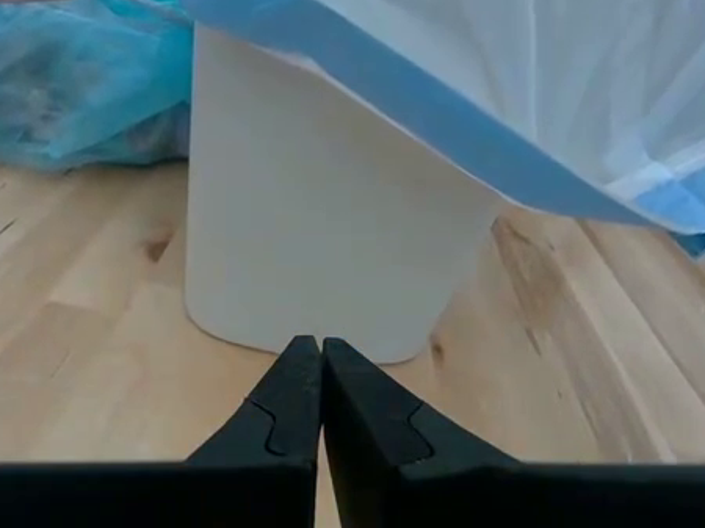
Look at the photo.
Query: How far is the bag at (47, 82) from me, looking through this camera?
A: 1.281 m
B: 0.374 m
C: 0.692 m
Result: B: 0.374 m
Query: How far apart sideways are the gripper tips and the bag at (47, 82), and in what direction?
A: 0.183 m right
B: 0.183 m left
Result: B: 0.183 m left
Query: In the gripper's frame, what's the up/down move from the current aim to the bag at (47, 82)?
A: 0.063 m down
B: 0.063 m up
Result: B: 0.063 m up
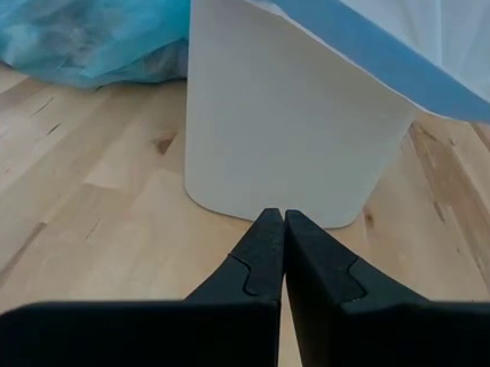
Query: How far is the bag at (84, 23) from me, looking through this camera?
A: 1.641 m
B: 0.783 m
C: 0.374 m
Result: C: 0.374 m
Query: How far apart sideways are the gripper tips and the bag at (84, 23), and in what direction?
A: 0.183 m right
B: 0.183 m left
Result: B: 0.183 m left
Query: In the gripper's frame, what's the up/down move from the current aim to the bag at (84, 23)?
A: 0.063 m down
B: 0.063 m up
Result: B: 0.063 m up
